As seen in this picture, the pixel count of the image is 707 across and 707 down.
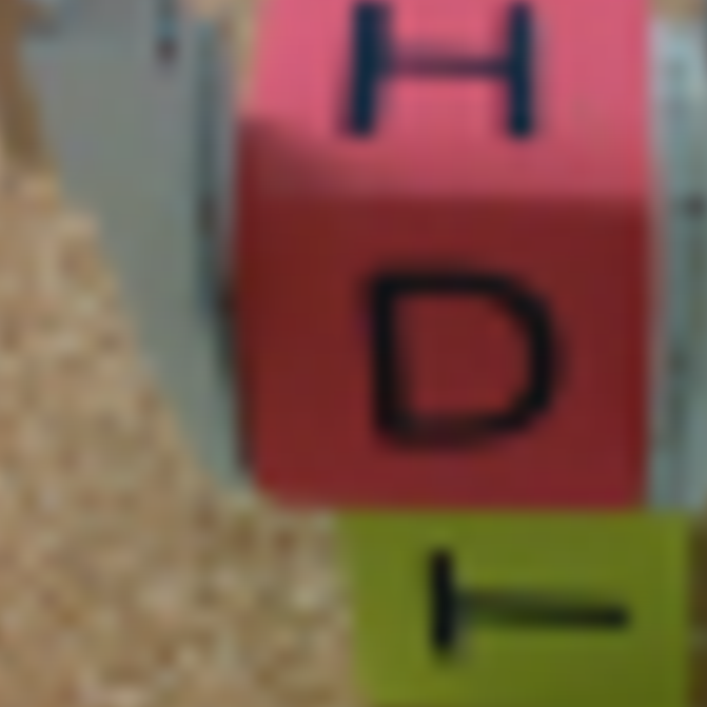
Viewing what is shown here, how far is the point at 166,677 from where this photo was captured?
22.9 cm

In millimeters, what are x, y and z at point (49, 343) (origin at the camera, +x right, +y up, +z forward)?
(-40, 1, 276)

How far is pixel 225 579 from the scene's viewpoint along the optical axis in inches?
9.45

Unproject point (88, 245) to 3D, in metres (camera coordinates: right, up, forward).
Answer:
(-0.037, 0.015, 0.293)

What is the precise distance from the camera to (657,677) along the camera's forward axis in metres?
0.211

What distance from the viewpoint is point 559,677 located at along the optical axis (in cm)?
21.3

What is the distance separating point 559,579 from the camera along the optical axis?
20.4 centimetres

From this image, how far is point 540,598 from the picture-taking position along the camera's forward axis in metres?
0.206

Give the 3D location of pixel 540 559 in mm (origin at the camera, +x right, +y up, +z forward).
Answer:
(18, -20, 202)

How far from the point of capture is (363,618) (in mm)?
210

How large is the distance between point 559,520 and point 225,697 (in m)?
0.048

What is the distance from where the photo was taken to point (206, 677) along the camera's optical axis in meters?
0.228

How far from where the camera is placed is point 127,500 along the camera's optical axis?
251mm
